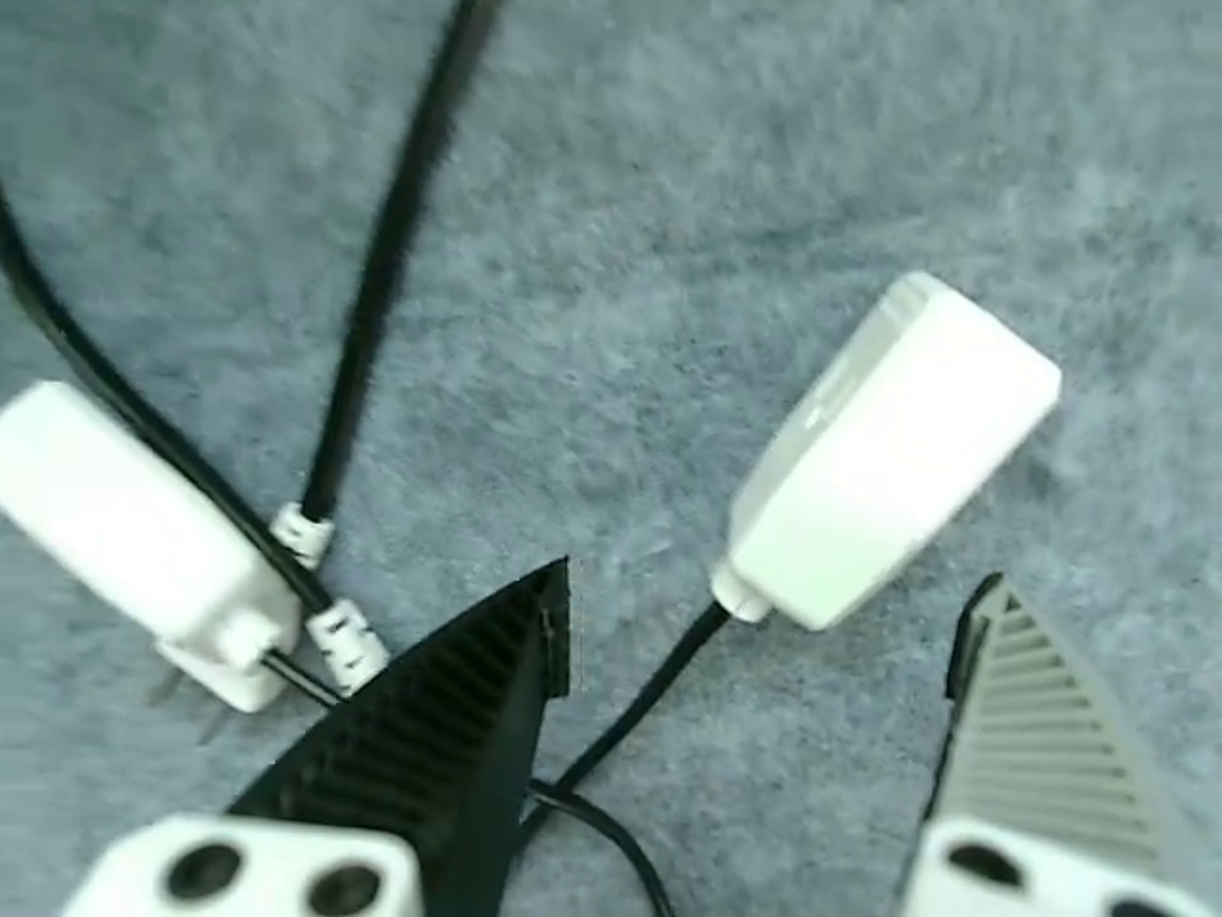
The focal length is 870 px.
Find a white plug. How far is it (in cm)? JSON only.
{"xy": [888, 461], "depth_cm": 10.8}
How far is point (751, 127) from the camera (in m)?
0.13
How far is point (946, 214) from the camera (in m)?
0.13
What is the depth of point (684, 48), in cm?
12.5
